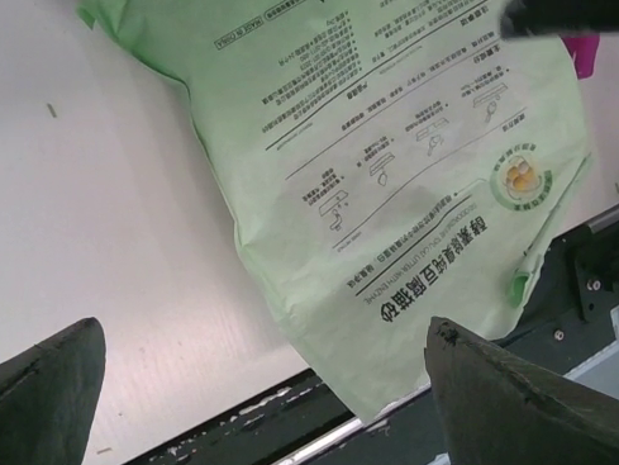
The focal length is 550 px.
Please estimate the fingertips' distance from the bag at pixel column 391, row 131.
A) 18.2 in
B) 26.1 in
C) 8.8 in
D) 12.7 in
C)

